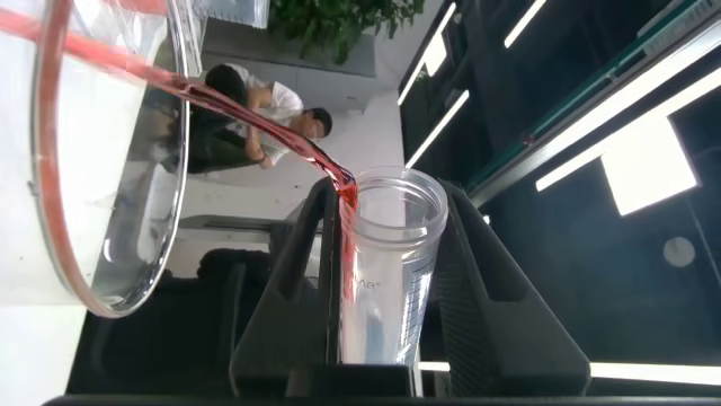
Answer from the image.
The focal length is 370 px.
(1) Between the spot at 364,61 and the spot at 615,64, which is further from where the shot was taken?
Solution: The spot at 364,61.
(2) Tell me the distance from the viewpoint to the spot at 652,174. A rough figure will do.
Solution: 2.7 m.
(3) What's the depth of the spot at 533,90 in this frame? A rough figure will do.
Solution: 3.8 m.
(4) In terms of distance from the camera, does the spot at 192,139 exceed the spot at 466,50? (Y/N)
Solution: N.
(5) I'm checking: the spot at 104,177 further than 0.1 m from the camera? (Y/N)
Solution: Y.
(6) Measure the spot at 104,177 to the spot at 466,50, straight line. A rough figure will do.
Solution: 5.2 m.
